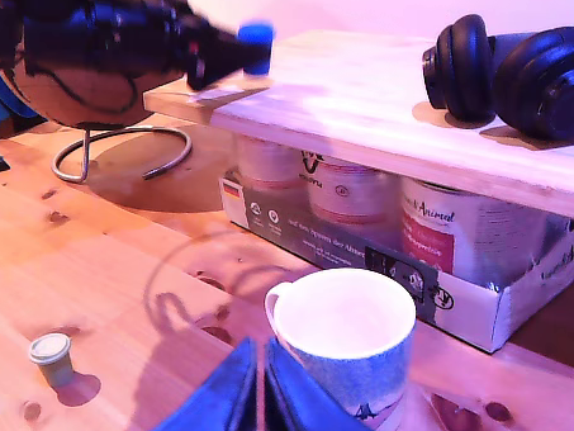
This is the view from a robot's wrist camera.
Which of these is closer to the viewer: the mug near (342, 340) or point (94, 282)?
The mug near (342, 340)
So how far away from us is point (217, 355) in this picture? Roughly is fine.
44 centimeters
Find the distance between point (31, 325) and the camera. Roughly is fine.
49 centimeters
Is point (58, 256) located more distant from the camera compared to point (95, 424)? Answer yes or no.
Yes
Does point (254, 64) or point (521, 256) sit farther from the camera?
Point (254, 64)
Work out how far point (254, 64) is from the mug near (342, 340). Roughly is fine.
28 centimeters
